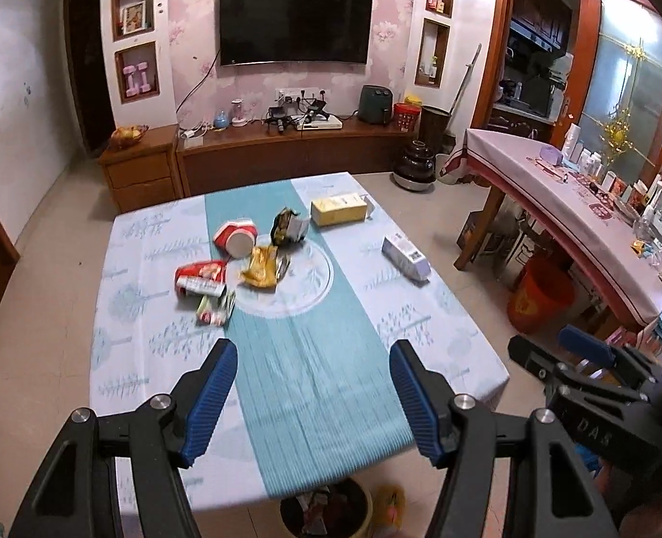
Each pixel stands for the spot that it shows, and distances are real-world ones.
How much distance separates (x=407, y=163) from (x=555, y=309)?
158.2 cm

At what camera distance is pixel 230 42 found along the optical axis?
1.559 metres

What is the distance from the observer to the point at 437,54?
2142mm

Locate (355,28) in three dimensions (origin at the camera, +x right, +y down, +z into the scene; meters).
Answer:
(0.226, -1.908, 1.758)

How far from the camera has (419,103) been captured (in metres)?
2.243

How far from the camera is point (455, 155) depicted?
1361 millimetres

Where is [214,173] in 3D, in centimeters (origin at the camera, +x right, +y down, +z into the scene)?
(-81.2, -67.7, 187.5)

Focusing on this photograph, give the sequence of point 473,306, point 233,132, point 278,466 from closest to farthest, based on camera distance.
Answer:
point 278,466 < point 473,306 < point 233,132

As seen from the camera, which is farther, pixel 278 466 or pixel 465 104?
pixel 465 104

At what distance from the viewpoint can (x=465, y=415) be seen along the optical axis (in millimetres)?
74

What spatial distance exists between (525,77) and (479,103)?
1147mm

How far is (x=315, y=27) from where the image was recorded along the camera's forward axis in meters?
1.673

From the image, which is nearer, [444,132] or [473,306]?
[473,306]

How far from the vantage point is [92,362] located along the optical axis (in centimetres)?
37.2

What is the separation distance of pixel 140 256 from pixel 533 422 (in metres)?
0.692

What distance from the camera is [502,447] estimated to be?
0.222 feet

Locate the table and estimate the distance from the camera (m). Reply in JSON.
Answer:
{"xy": [419, 328], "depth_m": 0.512}

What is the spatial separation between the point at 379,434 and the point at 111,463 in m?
0.387
